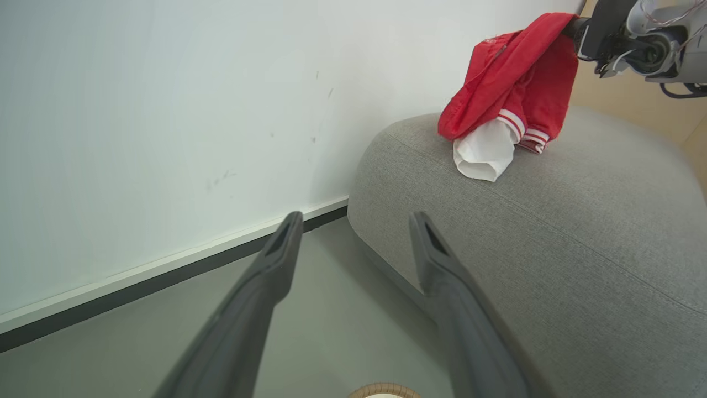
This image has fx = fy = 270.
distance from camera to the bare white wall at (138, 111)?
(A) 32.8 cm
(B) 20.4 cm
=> A
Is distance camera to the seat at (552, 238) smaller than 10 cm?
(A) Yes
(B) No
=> B
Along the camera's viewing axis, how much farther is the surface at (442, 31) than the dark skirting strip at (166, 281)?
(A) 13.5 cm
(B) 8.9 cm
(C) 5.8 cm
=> A
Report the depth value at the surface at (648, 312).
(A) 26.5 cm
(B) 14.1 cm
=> A
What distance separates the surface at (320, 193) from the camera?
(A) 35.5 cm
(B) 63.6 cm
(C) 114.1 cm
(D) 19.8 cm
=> B
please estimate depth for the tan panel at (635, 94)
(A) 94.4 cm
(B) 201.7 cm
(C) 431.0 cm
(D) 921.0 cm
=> A
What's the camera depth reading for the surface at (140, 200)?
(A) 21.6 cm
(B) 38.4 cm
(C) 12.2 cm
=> B
